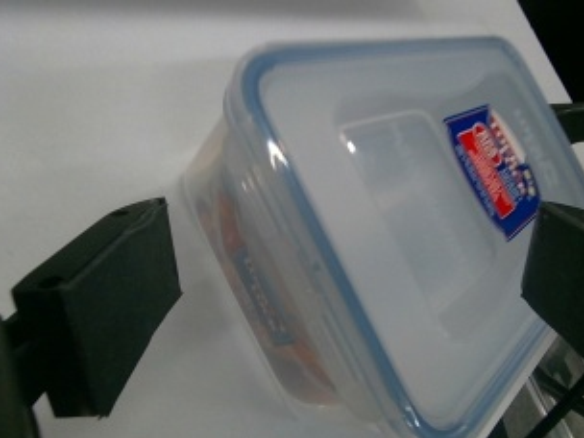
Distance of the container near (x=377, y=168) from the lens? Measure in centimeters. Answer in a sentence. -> The z-distance from the camera to the container near (x=377, y=168) is 12.5 centimeters.
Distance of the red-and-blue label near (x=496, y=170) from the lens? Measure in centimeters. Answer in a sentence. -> The z-distance from the camera to the red-and-blue label near (x=496, y=170) is 16.5 centimeters.
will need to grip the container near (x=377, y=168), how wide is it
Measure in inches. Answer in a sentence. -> The true width of the container near (x=377, y=168) is 4.8 inches.
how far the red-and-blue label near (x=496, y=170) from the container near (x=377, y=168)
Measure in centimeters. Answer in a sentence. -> The Euclidean distance from the red-and-blue label near (x=496, y=170) to the container near (x=377, y=168) measures 6.6 centimeters.
